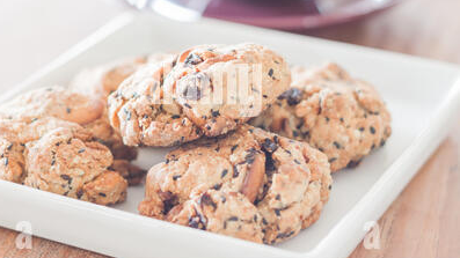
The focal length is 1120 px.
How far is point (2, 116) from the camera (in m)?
0.370
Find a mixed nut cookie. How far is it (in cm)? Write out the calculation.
Position in the image: (241, 185)
Edges: (146, 188), (329, 183)
Span in pixels = √((329 - 146)² + (188 - 183)²) = 183 px
Physical span ≈ 5.5 cm
Distance from the camera = focal length · physical span / span in pixels = 1120 · 5.5 / 183 = 33.7 cm
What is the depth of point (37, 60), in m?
0.473
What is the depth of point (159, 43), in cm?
45.4
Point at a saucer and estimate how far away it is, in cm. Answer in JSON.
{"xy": [315, 5], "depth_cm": 49.1}
